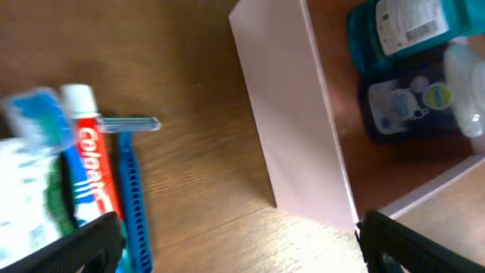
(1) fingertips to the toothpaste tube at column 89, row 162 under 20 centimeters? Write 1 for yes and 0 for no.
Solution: 1
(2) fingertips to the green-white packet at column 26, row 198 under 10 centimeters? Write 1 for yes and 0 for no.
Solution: 0
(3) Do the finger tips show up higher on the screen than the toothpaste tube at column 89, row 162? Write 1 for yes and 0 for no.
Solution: 0
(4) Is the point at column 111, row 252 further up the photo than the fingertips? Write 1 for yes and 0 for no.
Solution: 0
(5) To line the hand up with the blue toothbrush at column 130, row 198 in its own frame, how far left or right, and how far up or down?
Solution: left 7.8 centimeters; down 4.2 centimeters
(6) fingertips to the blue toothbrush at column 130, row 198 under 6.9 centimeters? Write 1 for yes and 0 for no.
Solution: 0
